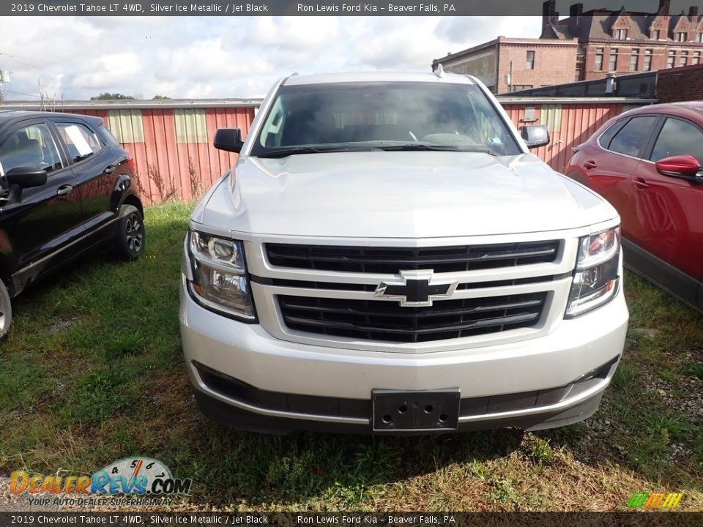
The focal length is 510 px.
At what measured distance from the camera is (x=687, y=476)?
234 centimetres

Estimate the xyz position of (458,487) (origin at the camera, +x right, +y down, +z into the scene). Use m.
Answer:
(0.48, 1.01, 2.30)

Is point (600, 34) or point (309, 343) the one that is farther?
point (600, 34)

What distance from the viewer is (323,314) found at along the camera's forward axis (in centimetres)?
194

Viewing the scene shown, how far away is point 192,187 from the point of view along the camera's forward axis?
11555mm

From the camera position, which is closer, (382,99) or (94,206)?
(382,99)

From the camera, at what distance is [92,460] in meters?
2.48

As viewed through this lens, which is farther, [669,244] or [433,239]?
[669,244]

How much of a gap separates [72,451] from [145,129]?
388 inches

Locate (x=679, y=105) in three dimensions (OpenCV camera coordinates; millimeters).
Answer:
(2780, -1345, 4309)

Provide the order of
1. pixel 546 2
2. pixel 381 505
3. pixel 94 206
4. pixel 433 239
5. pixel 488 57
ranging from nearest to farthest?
pixel 433 239 < pixel 381 505 < pixel 94 206 < pixel 488 57 < pixel 546 2

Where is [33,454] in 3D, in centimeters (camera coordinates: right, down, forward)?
(-159, 95, 254)

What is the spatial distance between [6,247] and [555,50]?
5902 centimetres

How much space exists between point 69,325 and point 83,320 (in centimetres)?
11

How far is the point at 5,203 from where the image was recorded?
375 cm

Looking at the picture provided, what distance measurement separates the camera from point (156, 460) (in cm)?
247

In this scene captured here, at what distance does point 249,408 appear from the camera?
6.62ft

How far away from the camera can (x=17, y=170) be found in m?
3.81

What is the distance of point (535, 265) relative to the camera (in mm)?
1911

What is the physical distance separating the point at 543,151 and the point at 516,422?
12.8 metres

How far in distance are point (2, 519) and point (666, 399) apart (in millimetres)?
3435

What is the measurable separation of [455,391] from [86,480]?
1792mm

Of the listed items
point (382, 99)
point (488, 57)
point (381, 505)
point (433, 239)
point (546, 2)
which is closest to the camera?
point (433, 239)
